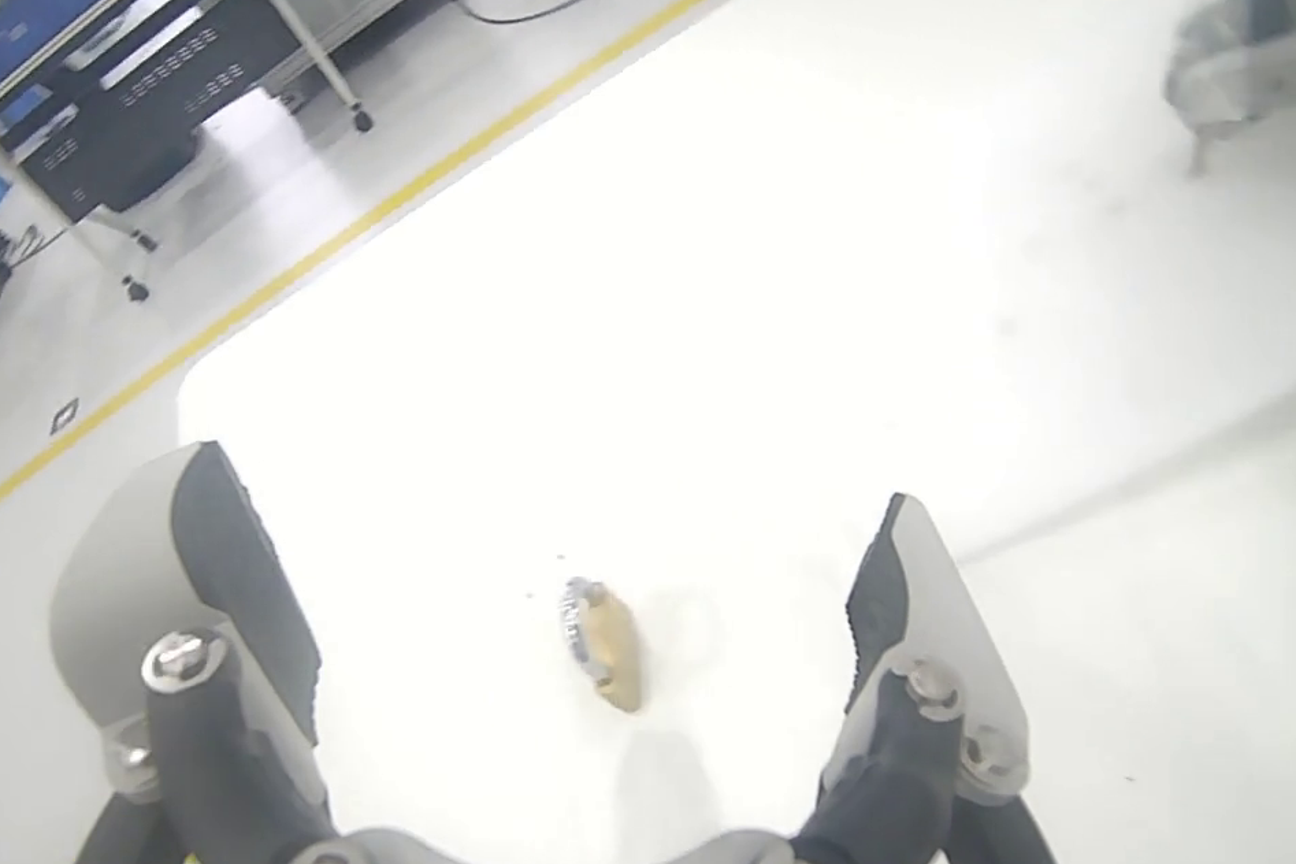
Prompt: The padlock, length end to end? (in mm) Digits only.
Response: 56

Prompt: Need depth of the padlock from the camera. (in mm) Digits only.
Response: 247

